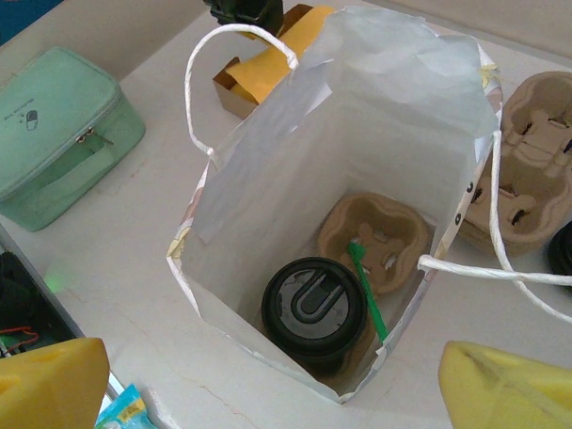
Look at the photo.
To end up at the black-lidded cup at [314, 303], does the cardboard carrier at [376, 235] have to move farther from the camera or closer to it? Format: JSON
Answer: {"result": "closer"}
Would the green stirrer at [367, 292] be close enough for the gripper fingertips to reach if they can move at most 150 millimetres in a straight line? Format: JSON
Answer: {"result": false}
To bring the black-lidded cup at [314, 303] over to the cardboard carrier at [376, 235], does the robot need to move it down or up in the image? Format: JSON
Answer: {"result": "up"}
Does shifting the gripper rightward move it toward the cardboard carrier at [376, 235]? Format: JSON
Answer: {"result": true}
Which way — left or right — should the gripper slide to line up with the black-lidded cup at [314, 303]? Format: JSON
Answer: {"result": "right"}
